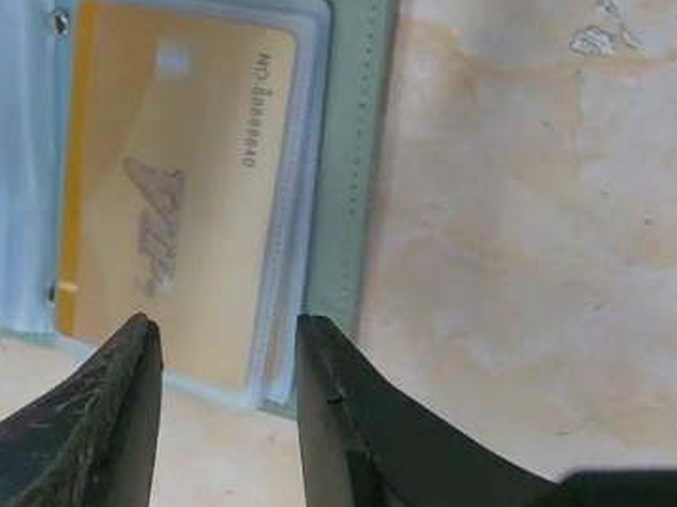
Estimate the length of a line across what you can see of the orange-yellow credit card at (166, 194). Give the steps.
Actual size ≈ 5.2 cm
Edge pixels: (65, 180), (271, 210)
Size in pixels = √((271 − 65)² + (210 − 180)²) = 208 px
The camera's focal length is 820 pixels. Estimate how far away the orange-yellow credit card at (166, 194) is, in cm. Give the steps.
Depth = focal length × actual size / size in pixels = 820 × 5.2 / 208 = 20.5 cm
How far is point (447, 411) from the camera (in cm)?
18.9
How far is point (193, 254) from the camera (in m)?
0.20
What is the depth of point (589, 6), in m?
0.16
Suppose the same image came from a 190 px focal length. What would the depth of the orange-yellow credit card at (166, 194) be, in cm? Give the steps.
Depth = focal length × actual size / size in pixels = 190 × 5.2 / 208 = 4.8 cm
